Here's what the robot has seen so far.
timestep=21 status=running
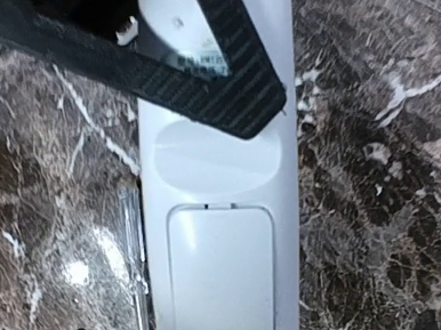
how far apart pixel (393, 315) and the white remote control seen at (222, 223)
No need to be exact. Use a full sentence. The actual distance between pixel (393, 315) and the white remote control seen at (222, 223) is close to 14 centimetres.
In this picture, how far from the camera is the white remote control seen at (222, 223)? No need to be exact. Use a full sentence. The distance from the camera to the white remote control seen at (222, 223) is 10 centimetres.
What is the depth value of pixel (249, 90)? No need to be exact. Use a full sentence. Pixel (249, 90) has a depth from the camera of 9 centimetres.
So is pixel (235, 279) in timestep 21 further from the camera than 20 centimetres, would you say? no
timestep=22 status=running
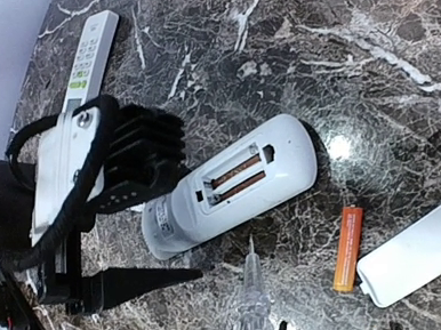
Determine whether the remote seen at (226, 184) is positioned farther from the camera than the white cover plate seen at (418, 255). yes
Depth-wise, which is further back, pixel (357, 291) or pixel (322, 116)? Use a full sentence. Looking at pixel (357, 291) and pixel (322, 116), the one further back is pixel (322, 116).
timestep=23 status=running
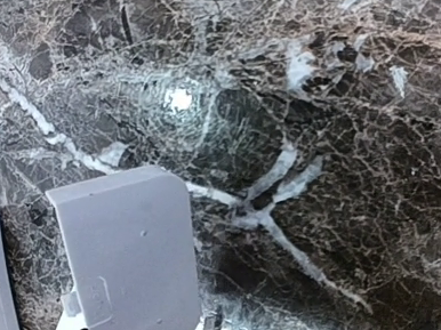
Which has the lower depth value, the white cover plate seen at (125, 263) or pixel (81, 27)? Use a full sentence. The nearer to the camera, of the white cover plate seen at (125, 263) and pixel (81, 27), is the white cover plate seen at (125, 263).
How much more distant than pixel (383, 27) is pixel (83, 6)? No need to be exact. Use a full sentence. The depth of pixel (83, 6) exceeds that of pixel (383, 27) by 4 centimetres.
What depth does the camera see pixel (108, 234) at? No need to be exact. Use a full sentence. By my estimate, pixel (108, 234) is 9 centimetres from the camera.
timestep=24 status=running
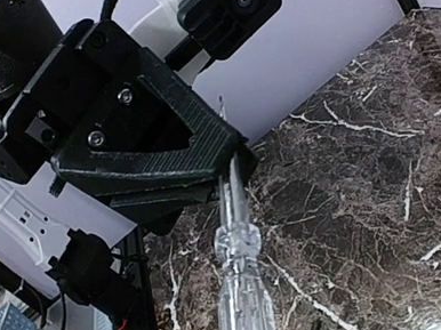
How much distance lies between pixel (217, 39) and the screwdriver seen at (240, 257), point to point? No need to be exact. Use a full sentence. Between pixel (217, 39) and the screwdriver seen at (240, 257), the distance is 13 centimetres.
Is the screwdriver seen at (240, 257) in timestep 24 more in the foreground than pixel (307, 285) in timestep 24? yes
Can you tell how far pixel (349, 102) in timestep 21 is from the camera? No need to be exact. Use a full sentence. Along the camera's viewing axis, pixel (349, 102) in timestep 21 is 23 centimetres out.
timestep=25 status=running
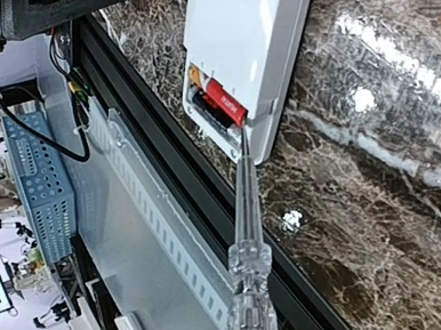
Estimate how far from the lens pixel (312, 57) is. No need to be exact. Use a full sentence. Along the camera's viewing axis, pixel (312, 57) is 13 centimetres out.
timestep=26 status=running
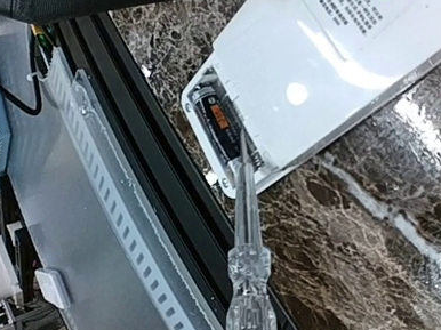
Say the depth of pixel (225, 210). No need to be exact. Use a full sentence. The camera sees pixel (225, 210) at a depth of 19 centimetres.
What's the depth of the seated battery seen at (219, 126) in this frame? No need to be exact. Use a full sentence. The scene depth at the seated battery seen at (219, 126) is 15 centimetres.
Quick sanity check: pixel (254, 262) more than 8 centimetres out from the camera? yes
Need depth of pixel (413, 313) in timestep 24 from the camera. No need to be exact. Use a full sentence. Relative to the camera, pixel (413, 313) in timestep 24 sits at a depth of 29 centimetres.
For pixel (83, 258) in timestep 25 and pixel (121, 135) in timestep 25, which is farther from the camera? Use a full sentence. When pixel (83, 258) in timestep 25 and pixel (121, 135) in timestep 25 are compared by camera distance, the farther is pixel (83, 258) in timestep 25.
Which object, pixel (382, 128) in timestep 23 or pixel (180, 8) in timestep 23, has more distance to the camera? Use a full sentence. Of pixel (382, 128) in timestep 23 and pixel (180, 8) in timestep 23, the camera is farther from pixel (180, 8) in timestep 23.
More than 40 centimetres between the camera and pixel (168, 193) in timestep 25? no
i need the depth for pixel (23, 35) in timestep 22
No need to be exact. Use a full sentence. The camera sees pixel (23, 35) in timestep 22 at a depth of 60 centimetres.
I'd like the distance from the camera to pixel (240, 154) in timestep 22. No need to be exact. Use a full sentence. The z-distance from the camera to pixel (240, 154) in timestep 22 is 23 centimetres.
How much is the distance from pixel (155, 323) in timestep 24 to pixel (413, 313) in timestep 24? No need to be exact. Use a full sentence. Pixel (155, 323) in timestep 24 and pixel (413, 313) in timestep 24 sit about 34 centimetres from each other.
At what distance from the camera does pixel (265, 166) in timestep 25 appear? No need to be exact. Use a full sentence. Along the camera's viewing axis, pixel (265, 166) in timestep 25 is 17 centimetres out.
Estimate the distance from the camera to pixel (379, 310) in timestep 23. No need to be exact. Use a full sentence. The z-distance from the camera to pixel (379, 310) in timestep 23 is 11 centimetres.
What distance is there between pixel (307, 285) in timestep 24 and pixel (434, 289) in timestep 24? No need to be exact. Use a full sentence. The Euclidean distance from pixel (307, 285) in timestep 24 to pixel (434, 289) in timestep 24 measures 14 centimetres.
